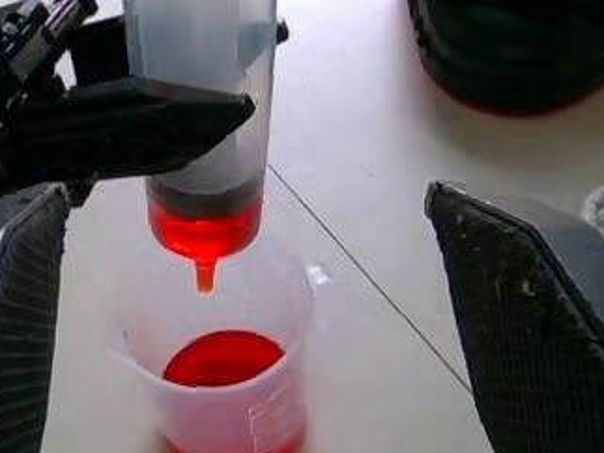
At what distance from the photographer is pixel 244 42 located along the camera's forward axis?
196mm

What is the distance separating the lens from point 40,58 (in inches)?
8.37

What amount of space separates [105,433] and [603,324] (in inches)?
12.25

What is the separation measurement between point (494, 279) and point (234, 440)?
0.235 meters

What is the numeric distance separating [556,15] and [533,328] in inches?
16.25

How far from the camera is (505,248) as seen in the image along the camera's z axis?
8.4 cm

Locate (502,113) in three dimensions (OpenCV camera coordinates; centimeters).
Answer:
(12.5, -7.2, 47.8)

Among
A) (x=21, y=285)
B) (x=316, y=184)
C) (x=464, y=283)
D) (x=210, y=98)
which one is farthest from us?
(x=316, y=184)

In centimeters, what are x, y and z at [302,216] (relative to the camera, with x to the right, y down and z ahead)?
(0.0, -0.6, 42.7)

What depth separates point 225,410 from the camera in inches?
11.15

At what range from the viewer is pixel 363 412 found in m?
0.350

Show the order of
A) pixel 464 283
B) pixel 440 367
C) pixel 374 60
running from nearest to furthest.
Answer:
pixel 464 283 → pixel 440 367 → pixel 374 60

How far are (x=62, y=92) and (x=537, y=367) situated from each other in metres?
0.185

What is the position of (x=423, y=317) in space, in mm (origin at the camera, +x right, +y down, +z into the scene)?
(60, 45, 381)

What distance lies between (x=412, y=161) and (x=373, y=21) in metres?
0.149

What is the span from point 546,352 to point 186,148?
138 millimetres

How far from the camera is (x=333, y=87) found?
503 mm

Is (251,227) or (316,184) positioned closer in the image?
(251,227)

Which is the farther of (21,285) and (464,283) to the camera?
(464,283)

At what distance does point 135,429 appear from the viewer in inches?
13.54

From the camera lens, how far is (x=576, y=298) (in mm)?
72

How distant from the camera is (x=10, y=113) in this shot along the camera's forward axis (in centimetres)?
20.1

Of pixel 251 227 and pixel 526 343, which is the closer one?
pixel 526 343
